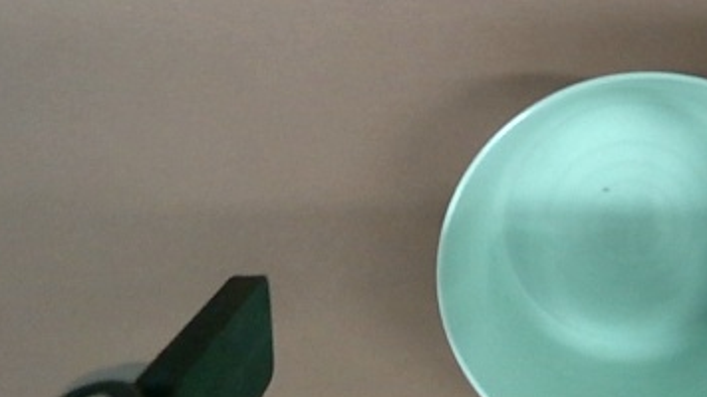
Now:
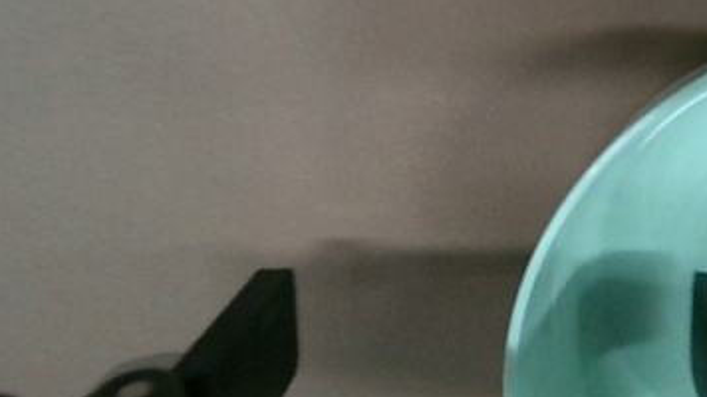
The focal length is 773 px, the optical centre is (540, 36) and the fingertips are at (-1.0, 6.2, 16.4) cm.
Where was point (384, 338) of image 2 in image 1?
[361, 262]
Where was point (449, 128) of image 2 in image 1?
[413, 132]
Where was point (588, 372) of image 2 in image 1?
[491, 284]
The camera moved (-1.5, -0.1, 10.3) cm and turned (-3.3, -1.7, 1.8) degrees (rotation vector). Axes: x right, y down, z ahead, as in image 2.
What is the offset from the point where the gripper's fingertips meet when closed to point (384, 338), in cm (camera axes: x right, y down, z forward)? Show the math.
Match in image 1: (361, 262)
Lens distortion: small
Corrected for the turn = (361, 262) rotated by (3.3, 1.7, -1.8) degrees = (394, 218)
Disparity in y = 218 - 338 = -120 px
Pixels from centre = 218 - 36 = 182 px
Depth = (focal length * move down - pixels from centre * move ahead) / disparity = (773 * (-0.1) - 182 * 10.3) / (-120) = (-77.3 - 1874.6) / (-120) = -1951.9 / (-120) = 16.3 cm
Right of the camera = (x - centre x) * depth / focal length = (384 - 540) * 16.3 / 773 = -3.3 cm
Down from the camera = (y - centre y) * depth / focal length = (338 - 36) * 16.3 / 773 = 6.4 cm
From the fingertips = (right, down, depth) - fingertips = (-3.3, 6.4, 16.3) - (-1.0, 6.2, 16.4) = (-2.3, 0.2, -0.1) cm
Would the fingertips close on that exact spot? maybe
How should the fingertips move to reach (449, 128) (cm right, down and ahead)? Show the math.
Match in image 1: (413, 132)
Lens distortion: small
Corrected for the turn = (413, 132) rotated by (3.3, 1.7, -1.8) degrees = (439, 90)
Disparity in y = 90 - 128 = -38 px
Pixels from centre = 90 - 36 = 54 px
Depth = (focal length * move down - pixels from centre * move ahead) / disparity = (773 * (-0.1) - 54 * 10.3) / (-38) = (-77.3 - 556.2) / (-38) = -633.5 / (-38) = 16.7 cm
Right of the camera = (x - centre x) * depth / focal length = (449 - 540) * 16.7 / 773 = -2.0 cm
Down from the camera = (y - centre y) * depth / focal length = (128 - 36) * 16.7 / 773 = 2.0 cm
From the fingertips = (right, down, depth) - fingertips = (-2.0, 2.0, 16.7) - (-1.0, 6.2, 16.4) = (-1.0, -4.2, 0.3) cm
Would the fingertips close on that exact spot? no
